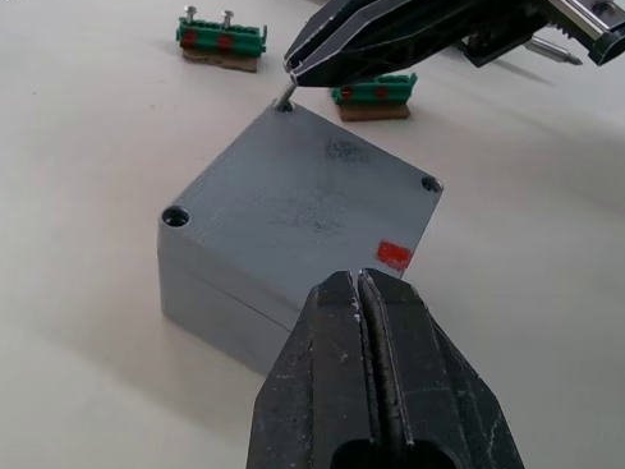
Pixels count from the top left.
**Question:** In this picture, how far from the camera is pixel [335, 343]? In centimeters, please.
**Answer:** around 6.8 centimeters

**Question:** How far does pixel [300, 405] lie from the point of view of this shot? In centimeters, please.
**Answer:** around 6.2 centimeters

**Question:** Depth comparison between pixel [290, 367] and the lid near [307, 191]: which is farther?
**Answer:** the lid near [307, 191]

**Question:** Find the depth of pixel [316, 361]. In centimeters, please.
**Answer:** around 6.6 centimeters

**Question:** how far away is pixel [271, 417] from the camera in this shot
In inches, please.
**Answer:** around 2.4 inches

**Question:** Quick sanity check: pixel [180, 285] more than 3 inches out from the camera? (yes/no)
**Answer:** yes

